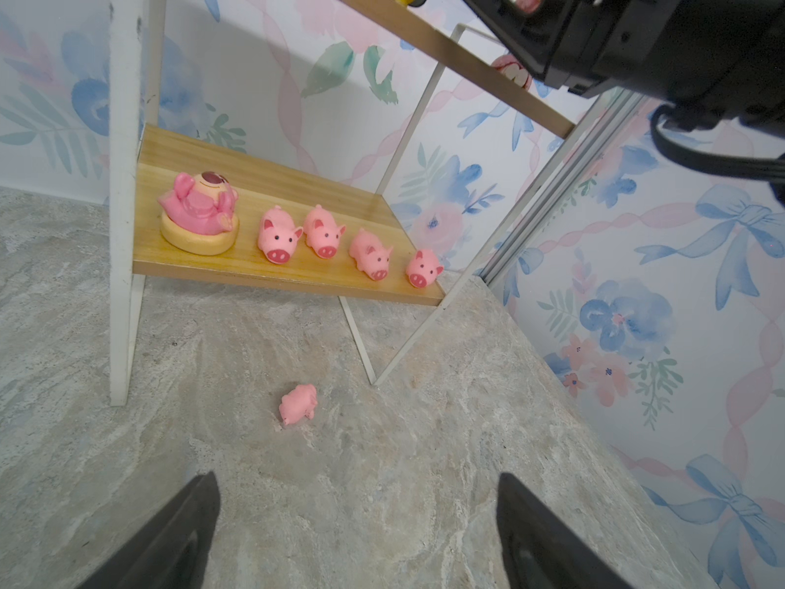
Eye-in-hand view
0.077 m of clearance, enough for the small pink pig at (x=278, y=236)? Yes.
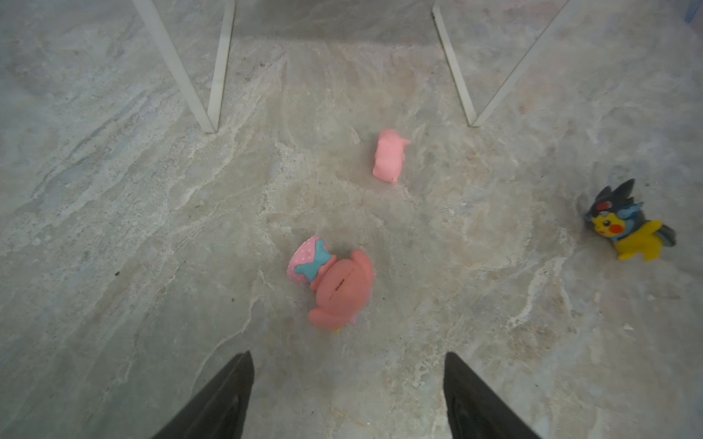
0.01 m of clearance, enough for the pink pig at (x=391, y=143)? No.
